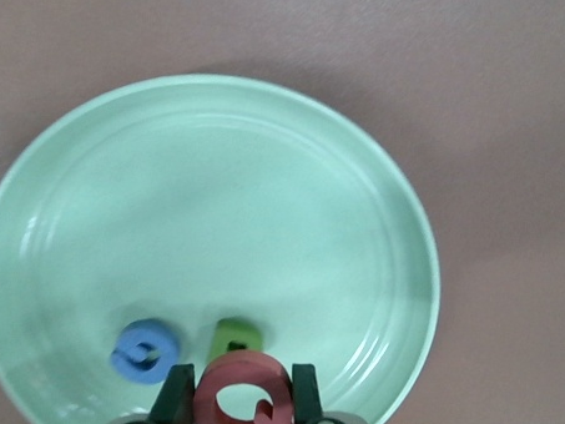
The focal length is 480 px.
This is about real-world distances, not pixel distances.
* **est. distance the spot at pixel (324,136) to the spot at pixel (499,399):** 18 centimetres
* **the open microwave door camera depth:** Open microwave door not visible
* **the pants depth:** Not in frame
* **pixel of the green letter:** (235,337)
